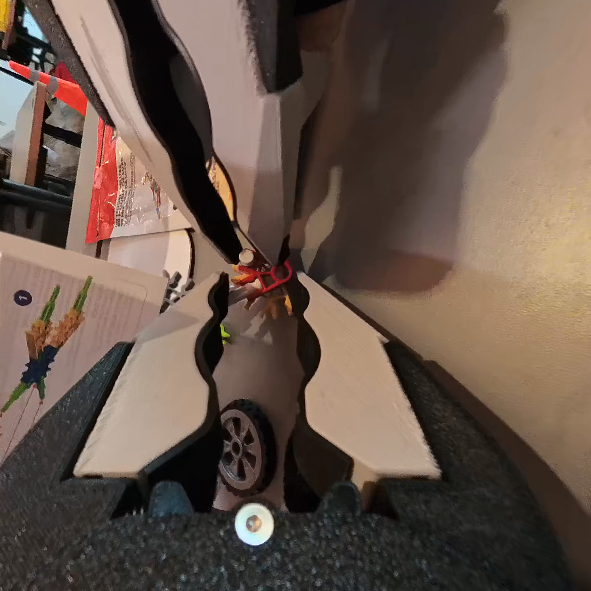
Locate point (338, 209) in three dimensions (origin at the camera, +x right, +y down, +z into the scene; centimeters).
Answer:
(1.7, -3.6, 14.6)

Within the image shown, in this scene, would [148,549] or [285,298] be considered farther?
[285,298]

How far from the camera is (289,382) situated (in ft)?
0.50

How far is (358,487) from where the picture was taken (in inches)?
2.47

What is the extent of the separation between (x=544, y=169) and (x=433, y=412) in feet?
0.25

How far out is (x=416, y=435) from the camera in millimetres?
71

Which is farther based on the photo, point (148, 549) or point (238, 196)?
point (238, 196)

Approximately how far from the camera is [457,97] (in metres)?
0.12

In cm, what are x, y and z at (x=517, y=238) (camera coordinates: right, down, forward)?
(6.2, -1.6, 10.3)

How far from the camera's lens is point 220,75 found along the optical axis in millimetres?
82

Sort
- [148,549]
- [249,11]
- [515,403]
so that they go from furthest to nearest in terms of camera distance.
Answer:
[515,403] > [249,11] > [148,549]

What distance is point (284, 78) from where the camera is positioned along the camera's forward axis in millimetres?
81

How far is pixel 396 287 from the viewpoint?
0.12m

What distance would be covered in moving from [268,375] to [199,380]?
0.09 metres

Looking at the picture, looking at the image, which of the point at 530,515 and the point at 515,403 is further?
the point at 515,403

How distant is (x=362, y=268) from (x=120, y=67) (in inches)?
4.04

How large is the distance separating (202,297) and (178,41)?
2.73 inches

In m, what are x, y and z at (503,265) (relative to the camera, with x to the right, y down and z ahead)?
(0.060, -0.008, 0.104)

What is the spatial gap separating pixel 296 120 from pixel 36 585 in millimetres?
107

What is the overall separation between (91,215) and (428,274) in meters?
0.40

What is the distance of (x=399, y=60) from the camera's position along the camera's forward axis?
135mm

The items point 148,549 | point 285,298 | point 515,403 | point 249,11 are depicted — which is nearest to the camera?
point 148,549

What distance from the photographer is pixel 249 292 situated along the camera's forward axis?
140 millimetres
